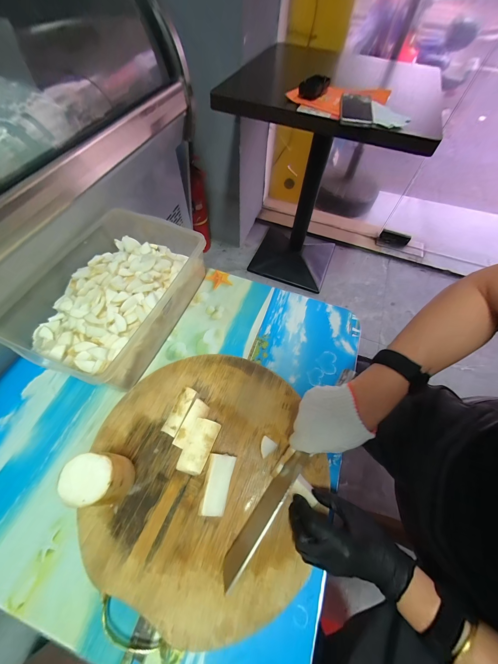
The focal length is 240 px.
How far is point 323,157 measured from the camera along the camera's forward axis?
102.1cm

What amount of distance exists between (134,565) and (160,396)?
23.0cm

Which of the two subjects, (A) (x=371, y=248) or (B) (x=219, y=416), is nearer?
(B) (x=219, y=416)

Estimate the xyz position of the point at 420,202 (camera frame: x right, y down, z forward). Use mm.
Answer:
(1200, -907, 1662)

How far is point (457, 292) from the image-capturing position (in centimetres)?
32.5

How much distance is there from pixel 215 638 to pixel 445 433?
1.521ft

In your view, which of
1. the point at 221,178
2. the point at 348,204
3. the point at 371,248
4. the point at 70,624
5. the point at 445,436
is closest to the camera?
the point at 70,624

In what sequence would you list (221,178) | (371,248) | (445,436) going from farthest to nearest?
1. (371,248)
2. (221,178)
3. (445,436)

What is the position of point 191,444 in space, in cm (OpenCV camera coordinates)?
(-9.2, 18.0, 37.9)

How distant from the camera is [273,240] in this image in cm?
138.1

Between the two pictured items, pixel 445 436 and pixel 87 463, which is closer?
pixel 87 463

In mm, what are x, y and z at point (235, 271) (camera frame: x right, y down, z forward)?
(-74, -330, 1302)

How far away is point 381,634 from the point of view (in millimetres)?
328

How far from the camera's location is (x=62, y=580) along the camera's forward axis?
34.1 cm

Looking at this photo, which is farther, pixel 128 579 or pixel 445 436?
pixel 445 436

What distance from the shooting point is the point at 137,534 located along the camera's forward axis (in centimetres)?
34.6

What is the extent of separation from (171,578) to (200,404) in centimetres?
23.0

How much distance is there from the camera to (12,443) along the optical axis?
0.423m

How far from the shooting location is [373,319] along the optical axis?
1.170m

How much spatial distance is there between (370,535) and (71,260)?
730 mm

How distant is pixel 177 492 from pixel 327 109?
0.903 m

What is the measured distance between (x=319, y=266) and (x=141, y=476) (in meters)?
1.189

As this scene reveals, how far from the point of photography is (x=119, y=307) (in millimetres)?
455
